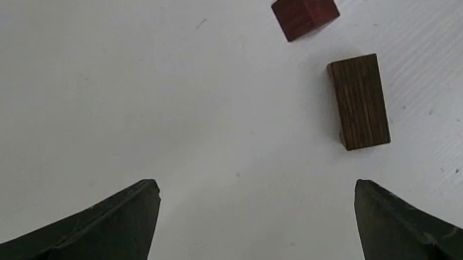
Input: After turning the picture upside down, would the dark brown block located at [359, 100] end up nearer the bottom edge than the dark reddish-brown cube located at [305, 9]?
Output: no
Input: To spot the dark reddish-brown cube located at [305, 9] near the beginning of an edge-to-edge sweep of the photo, should the sweep begin at the left or right edge?
Output: right
Input: If the camera had to face away from the dark brown block located at [359, 100], which way would it rotate, right or left?
Output: left
